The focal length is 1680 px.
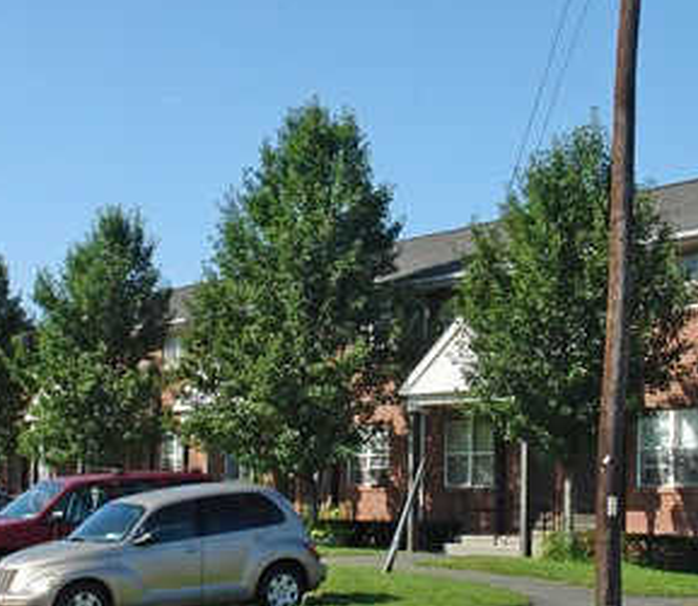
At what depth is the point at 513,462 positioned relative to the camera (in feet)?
107

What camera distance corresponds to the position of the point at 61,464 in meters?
40.8

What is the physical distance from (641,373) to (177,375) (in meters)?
12.4

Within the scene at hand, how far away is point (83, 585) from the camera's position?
18.3 meters

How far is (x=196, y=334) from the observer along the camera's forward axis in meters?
35.1

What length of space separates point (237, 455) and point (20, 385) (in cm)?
1361

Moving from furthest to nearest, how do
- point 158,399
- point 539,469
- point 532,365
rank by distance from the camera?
point 158,399 > point 539,469 > point 532,365

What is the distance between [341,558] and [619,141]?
1231cm

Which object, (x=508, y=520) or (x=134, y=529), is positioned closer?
(x=134, y=529)

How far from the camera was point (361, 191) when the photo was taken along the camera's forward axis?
3362cm

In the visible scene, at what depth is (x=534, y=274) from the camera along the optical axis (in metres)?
27.0

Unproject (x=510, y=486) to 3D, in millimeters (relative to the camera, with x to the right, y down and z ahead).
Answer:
(3168, 3592, 32759)

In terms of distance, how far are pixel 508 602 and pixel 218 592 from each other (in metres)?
3.69

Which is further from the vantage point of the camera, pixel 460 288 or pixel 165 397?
pixel 165 397

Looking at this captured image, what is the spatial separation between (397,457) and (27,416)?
12.8 m

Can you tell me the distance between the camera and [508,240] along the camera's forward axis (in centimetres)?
2926

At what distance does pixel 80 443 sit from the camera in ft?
131

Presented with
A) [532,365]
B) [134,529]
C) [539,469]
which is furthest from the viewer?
[539,469]

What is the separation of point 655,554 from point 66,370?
1721 centimetres

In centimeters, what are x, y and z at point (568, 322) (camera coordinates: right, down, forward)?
(357, 31, 2710)

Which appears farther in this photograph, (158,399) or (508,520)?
(158,399)

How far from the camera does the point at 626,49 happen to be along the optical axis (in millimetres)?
19158

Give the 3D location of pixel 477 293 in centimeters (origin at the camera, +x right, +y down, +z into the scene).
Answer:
(218, -16, 2852)
